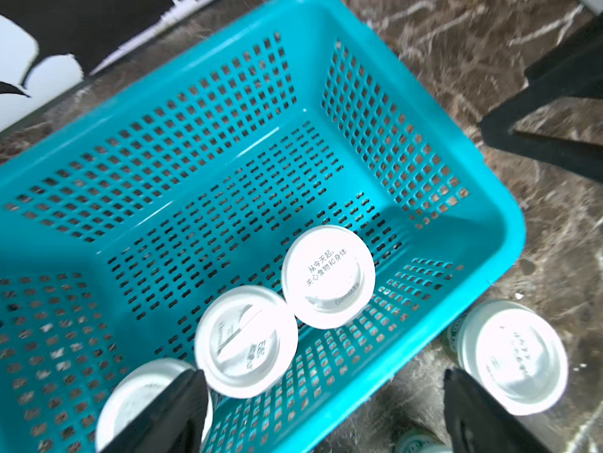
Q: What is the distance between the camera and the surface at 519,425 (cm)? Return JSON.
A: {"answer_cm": 6.5}
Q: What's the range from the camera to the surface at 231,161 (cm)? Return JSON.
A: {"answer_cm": 32.2}
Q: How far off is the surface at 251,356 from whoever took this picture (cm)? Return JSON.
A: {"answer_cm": 20.9}
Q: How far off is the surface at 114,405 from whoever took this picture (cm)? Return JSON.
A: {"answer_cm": 20.1}
